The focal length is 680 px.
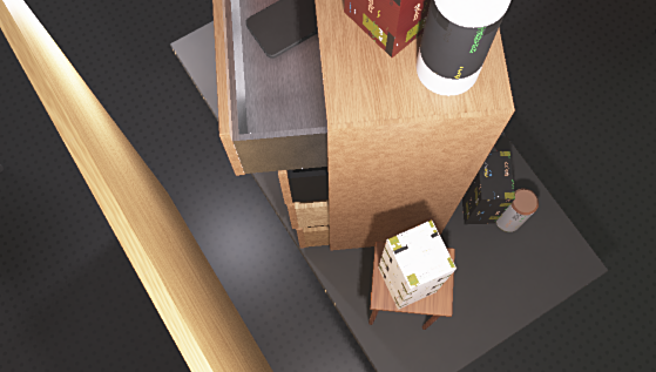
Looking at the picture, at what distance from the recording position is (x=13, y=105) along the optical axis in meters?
2.37

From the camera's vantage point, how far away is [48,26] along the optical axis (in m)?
2.46

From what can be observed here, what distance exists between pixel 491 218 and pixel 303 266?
0.93 m

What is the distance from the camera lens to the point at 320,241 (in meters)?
1.35

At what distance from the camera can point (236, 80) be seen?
874mm

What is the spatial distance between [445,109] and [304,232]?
0.54m

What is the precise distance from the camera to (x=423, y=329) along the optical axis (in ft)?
4.39

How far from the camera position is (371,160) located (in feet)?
3.00

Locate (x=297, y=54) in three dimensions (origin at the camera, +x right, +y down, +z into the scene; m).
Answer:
(-0.044, -0.191, 1.004)

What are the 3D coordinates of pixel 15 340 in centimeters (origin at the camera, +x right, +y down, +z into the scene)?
(-96.4, 47.9, 211.2)

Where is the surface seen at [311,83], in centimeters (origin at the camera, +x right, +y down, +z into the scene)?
(-2.3, -14.7, 98.9)

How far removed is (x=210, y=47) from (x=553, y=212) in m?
0.83

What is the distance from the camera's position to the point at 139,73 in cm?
240.1

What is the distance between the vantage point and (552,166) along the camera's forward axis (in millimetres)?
2281

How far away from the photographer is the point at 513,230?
4.553ft
